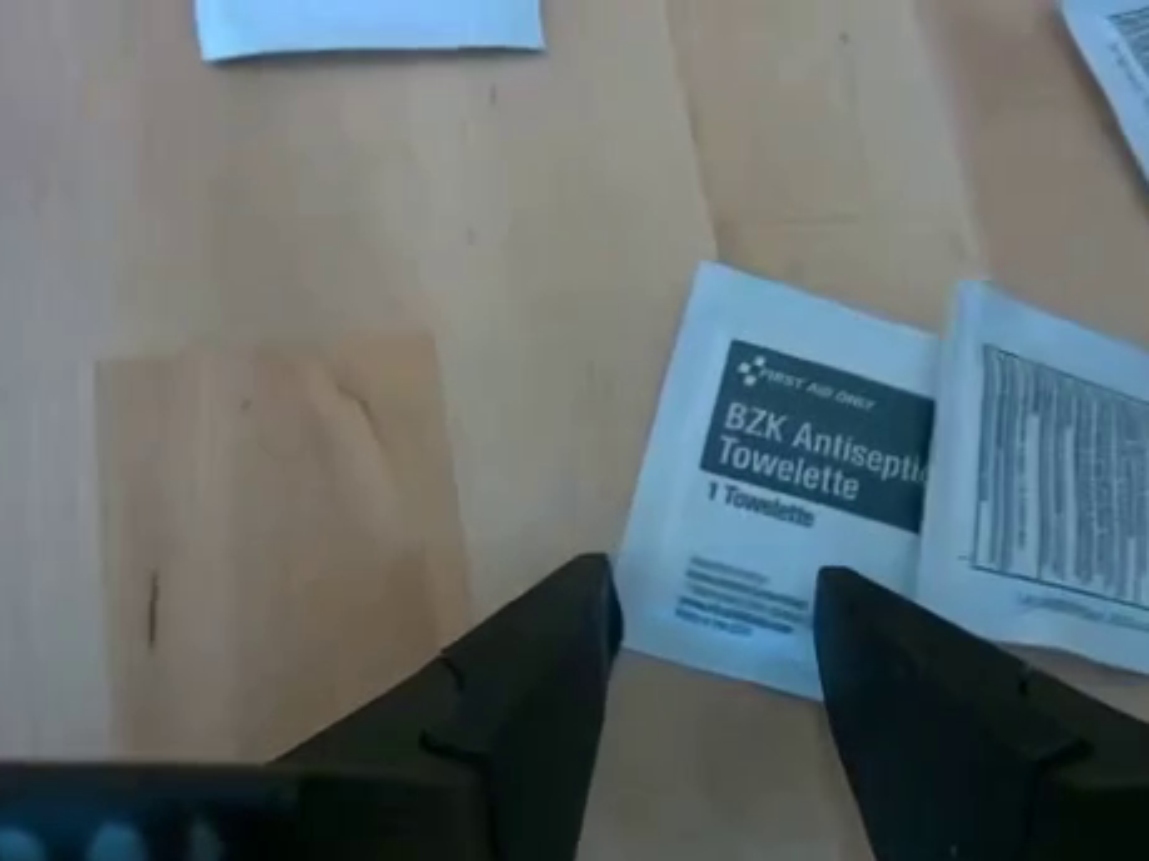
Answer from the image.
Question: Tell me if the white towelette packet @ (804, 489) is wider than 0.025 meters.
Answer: yes

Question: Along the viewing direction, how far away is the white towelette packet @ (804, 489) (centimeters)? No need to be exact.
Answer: Roughly 12 centimeters.

